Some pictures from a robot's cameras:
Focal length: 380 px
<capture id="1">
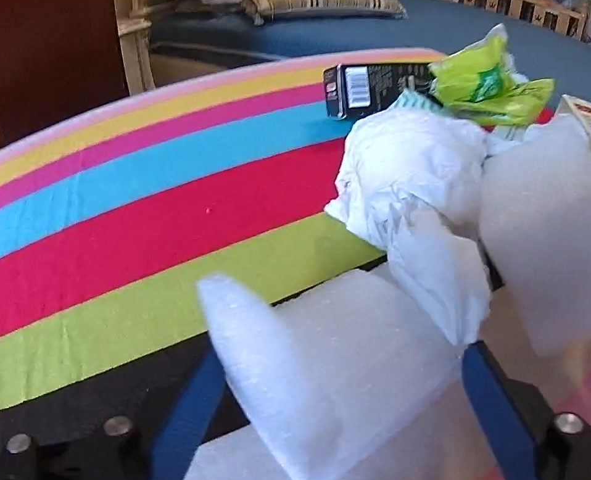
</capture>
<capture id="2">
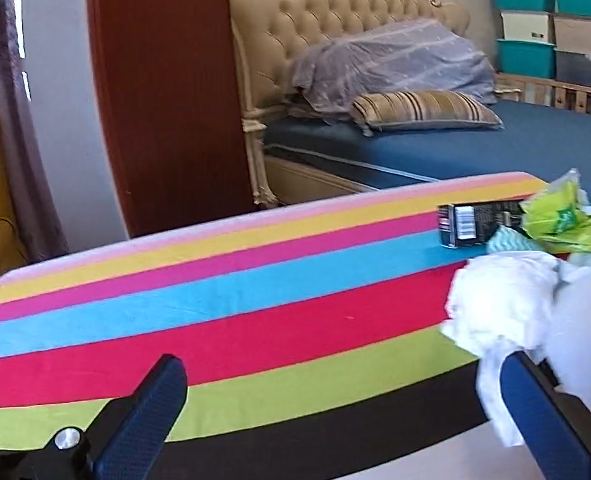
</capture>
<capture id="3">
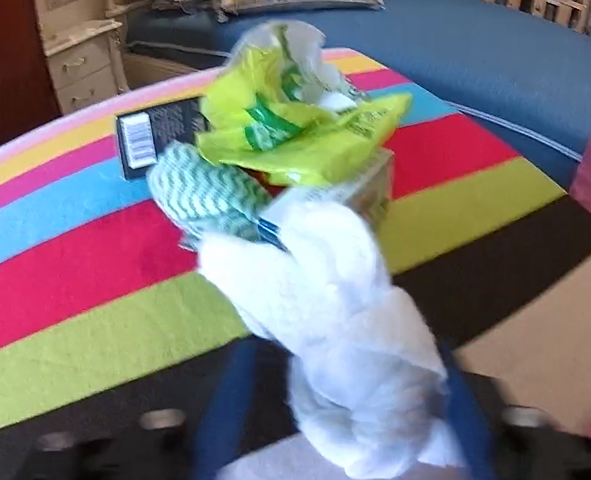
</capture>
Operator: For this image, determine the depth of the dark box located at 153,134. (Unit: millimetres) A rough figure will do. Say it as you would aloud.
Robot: One hundred ninety-one millimetres.
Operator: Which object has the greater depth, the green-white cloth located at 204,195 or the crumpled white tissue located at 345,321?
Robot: The green-white cloth.
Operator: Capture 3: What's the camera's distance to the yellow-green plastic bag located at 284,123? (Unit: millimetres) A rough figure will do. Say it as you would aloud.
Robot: One hundred forty millimetres.
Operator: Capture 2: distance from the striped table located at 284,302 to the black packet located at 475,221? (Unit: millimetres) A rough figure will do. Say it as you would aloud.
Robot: One hundred seventy-seven millimetres.
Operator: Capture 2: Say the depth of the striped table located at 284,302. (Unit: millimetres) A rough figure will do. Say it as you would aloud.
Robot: Three hundred four millimetres.
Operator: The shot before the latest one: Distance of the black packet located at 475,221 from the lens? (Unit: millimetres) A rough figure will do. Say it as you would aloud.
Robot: Three hundred four millimetres.
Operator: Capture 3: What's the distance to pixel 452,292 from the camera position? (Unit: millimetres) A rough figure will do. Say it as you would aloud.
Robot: One hundred fifty-five millimetres.
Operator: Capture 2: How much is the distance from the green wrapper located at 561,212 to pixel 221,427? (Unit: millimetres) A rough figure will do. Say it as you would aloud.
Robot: Two hundred eighty-two millimetres.
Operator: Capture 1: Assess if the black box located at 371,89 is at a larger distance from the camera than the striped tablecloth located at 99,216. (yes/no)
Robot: Yes.
